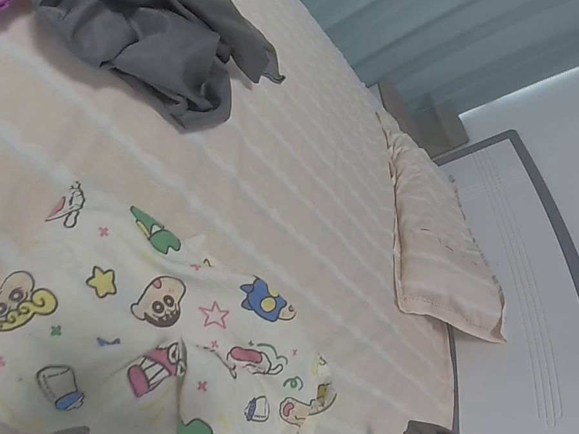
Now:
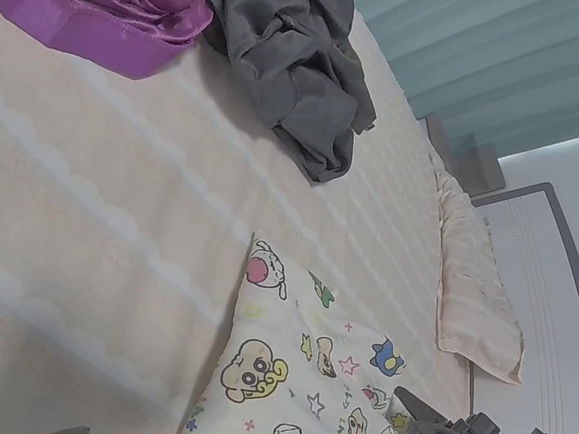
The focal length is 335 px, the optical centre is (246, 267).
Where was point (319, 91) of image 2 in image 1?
[161, 28]
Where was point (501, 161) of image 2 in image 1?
[461, 117]
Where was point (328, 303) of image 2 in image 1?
[167, 240]
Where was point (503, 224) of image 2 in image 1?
[470, 179]
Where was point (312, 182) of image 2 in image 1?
[182, 128]
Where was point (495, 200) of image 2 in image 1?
[460, 156]
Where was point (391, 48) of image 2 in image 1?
[328, 14]
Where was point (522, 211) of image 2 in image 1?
[488, 163]
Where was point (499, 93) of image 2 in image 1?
[448, 46]
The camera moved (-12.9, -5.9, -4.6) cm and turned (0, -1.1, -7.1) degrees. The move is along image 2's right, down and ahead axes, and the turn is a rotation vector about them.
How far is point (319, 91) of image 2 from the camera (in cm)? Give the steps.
Same point in image 1: (161, 28)
Lens distortion: too large to triangulate
Depth by eye ≈ 33.5 cm
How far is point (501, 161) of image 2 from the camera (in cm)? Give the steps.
Same point in image 1: (461, 117)
Lens distortion: too large to triangulate
Depth by eye ≈ 141.1 cm
